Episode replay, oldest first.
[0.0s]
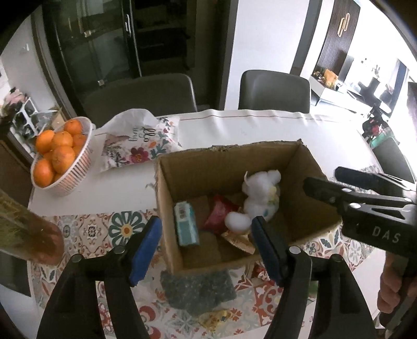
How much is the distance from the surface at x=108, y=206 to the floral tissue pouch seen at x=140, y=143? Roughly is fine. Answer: Roughly 16 cm
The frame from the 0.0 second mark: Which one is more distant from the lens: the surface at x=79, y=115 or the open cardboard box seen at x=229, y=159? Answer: The surface at x=79, y=115
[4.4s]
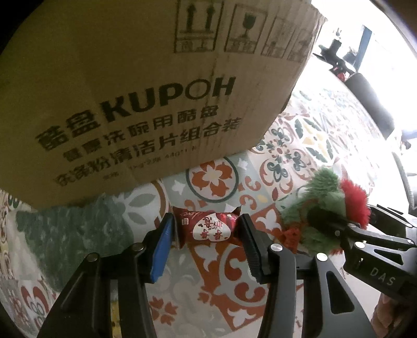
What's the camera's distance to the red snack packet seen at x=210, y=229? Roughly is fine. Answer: Roughly 10 cm
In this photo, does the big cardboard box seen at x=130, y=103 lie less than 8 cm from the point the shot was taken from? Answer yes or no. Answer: Yes
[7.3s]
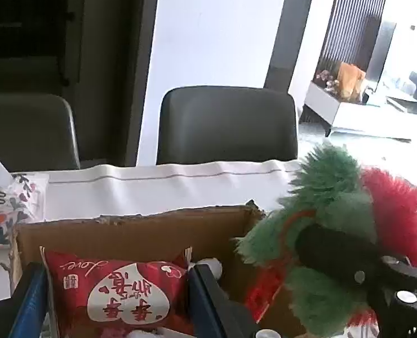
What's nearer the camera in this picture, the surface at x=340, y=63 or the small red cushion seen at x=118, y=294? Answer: The small red cushion seen at x=118, y=294
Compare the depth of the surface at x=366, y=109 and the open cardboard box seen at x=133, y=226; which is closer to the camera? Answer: The open cardboard box seen at x=133, y=226
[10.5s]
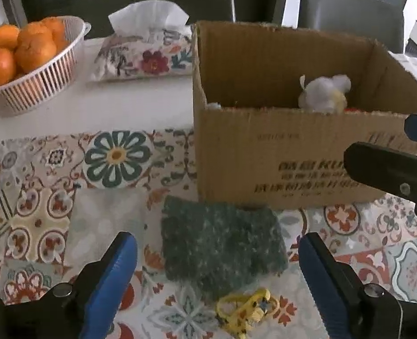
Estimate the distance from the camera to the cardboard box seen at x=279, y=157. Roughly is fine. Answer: Roughly 21 cm
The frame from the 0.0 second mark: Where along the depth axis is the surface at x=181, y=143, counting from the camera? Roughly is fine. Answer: Roughly 41 cm
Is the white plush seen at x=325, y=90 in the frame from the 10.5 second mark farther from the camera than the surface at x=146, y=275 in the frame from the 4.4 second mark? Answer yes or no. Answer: Yes
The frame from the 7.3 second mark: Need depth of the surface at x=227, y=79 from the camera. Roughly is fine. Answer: Roughly 156 cm
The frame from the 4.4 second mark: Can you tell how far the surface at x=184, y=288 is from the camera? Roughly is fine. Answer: Roughly 11 cm
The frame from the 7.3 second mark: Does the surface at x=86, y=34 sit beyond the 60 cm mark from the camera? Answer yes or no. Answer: Yes
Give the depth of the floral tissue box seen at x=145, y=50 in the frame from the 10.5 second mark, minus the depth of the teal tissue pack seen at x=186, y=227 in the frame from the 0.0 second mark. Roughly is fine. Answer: 16 cm
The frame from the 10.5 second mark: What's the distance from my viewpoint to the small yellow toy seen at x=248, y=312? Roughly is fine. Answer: Roughly 22 cm
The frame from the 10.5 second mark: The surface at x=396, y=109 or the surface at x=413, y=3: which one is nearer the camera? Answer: The surface at x=396, y=109
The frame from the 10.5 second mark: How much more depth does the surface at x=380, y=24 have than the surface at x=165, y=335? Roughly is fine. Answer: Roughly 35 cm
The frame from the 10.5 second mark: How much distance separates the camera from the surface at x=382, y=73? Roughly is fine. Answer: Roughly 27 cm
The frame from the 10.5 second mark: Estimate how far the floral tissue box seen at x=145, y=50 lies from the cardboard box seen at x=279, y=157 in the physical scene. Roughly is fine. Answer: Roughly 30 cm
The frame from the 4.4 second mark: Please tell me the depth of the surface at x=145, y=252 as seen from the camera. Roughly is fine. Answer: Roughly 7 cm
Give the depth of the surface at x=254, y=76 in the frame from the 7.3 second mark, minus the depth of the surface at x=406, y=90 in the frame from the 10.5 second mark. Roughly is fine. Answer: 138 cm
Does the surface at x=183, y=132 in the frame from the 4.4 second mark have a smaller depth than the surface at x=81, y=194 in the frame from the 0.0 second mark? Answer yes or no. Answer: Yes
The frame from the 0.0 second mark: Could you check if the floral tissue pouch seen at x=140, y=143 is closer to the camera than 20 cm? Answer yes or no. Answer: No
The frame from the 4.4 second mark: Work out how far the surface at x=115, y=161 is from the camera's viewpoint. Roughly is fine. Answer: Roughly 9 cm
